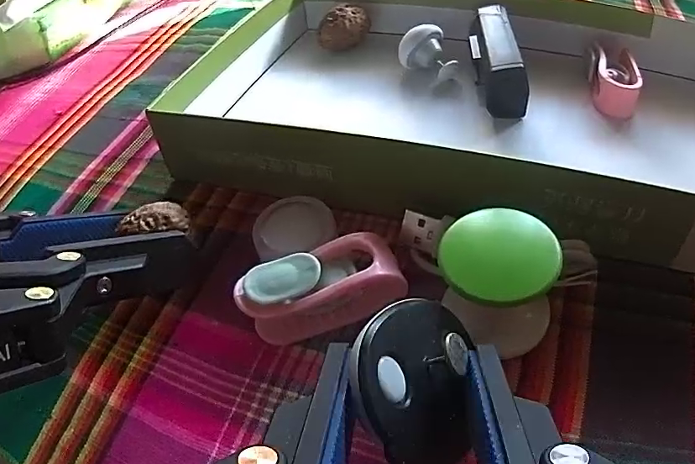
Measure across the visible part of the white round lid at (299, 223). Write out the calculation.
Real span ≈ 2.7 cm
Edge pixels: (252, 233), (333, 217)
Apparent span = sqrt((333 - 252)^2 + (233 - 217)^2) = 83 px
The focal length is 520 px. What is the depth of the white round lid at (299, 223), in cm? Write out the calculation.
Distance = focal length * real span / apparent span = 520 * 2.7 / 83 = 16.9 cm
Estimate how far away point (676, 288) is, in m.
0.16
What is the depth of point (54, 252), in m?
0.12
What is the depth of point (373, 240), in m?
0.15
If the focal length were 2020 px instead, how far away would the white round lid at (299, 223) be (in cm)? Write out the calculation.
Distance = focal length * real span / apparent span = 2020 * 2.7 / 83 = 65.7 cm
